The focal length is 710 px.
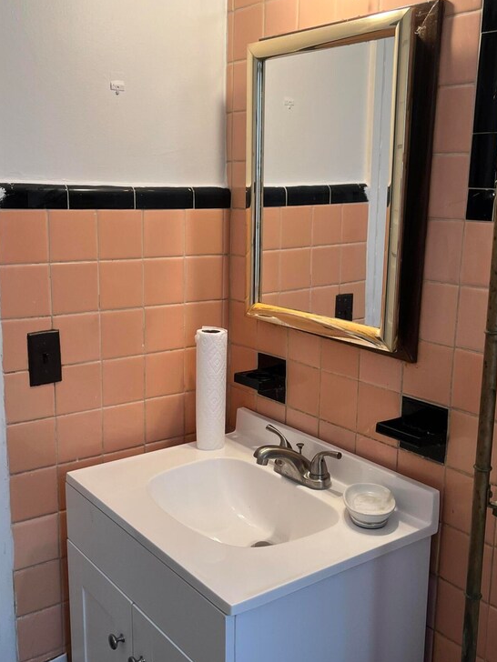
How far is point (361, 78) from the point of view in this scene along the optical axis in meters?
1.31

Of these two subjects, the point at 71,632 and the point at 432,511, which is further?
the point at 71,632

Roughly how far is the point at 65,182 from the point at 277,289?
50 cm

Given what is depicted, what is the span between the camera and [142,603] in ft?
4.19

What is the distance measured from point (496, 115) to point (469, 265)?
24cm

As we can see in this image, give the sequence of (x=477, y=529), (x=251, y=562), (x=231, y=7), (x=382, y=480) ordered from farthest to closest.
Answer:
(x=231, y=7), (x=382, y=480), (x=251, y=562), (x=477, y=529)

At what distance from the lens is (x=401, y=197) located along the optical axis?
1.24 m

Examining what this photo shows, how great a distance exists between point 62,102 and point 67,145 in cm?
8

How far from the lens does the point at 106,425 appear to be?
161 cm

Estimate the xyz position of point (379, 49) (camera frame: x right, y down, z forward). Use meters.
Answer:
(0.23, -0.50, 1.27)

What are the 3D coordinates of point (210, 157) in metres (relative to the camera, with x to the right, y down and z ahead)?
(-0.09, -0.41, 1.67)

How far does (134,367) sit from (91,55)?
0.67 m

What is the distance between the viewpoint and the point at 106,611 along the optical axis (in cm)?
141

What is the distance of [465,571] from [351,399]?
1.26ft

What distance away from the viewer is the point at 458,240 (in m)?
1.20

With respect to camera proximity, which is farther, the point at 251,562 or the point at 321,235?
the point at 321,235

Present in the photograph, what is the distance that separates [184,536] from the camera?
48.4 inches

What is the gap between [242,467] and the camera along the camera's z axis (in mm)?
1562

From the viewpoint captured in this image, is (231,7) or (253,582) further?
(231,7)

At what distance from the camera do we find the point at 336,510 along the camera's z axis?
1329 mm

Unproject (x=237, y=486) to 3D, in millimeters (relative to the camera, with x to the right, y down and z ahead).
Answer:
(-25, 341, 1564)

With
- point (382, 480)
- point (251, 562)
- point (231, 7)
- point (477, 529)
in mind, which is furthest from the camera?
point (231, 7)

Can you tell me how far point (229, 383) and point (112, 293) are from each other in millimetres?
406
